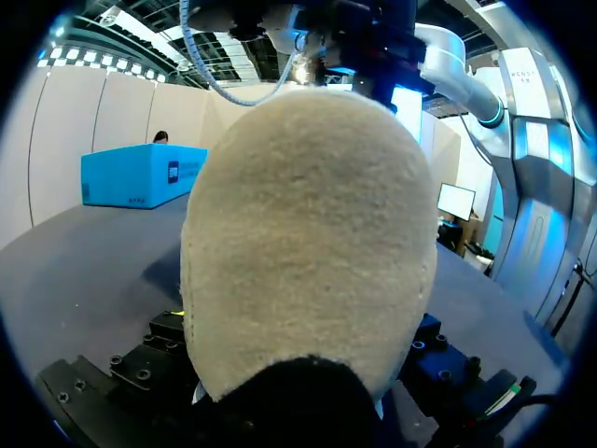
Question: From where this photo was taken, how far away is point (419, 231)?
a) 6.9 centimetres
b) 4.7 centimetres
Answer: b

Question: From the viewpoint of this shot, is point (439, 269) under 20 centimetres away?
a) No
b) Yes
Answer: a

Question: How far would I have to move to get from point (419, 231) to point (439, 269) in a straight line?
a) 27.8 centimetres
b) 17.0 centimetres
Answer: a

